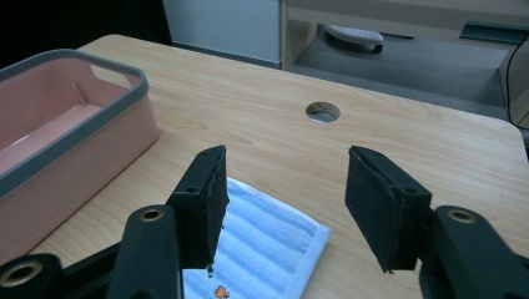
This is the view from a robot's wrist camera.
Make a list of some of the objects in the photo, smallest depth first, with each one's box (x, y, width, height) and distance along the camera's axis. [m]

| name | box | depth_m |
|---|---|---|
| blue towel | [183, 178, 148, 121] | 0.241 |
| pink plastic basket | [0, 50, 158, 214] | 0.398 |

